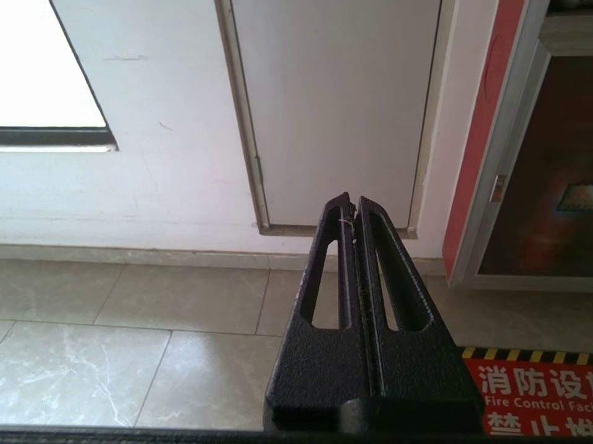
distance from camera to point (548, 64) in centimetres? 74.8 centimeters
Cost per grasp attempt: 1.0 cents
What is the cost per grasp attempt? 1.0 cents
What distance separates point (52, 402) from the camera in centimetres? 118.2 centimeters
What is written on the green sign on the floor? The floor sign is red, not green, and its visible white text includes Chinese characters and the English words "Fire Control".
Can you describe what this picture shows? A black two-fingered gripper points toward a white wall with a pale door panel, above a tiled floor, with a glass-fronted cabinet and part of a floor sign on the right.
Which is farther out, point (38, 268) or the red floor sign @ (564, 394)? Point (38, 268)
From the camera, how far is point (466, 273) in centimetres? 115.0 centimeters
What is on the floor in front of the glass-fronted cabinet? A sign with a black and yellow striped border
